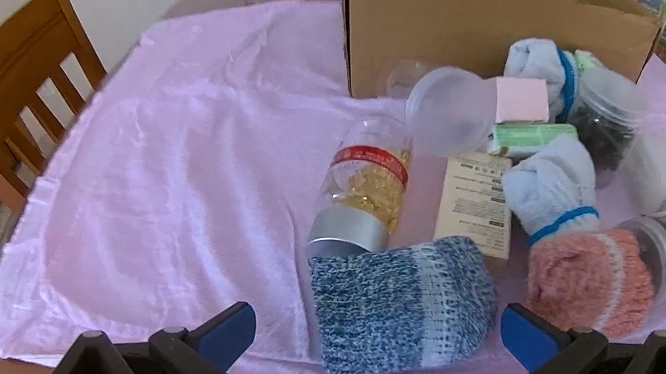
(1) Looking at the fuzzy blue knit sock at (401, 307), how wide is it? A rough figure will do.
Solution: 5 cm.
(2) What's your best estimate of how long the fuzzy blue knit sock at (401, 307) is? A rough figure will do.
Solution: 8 cm.
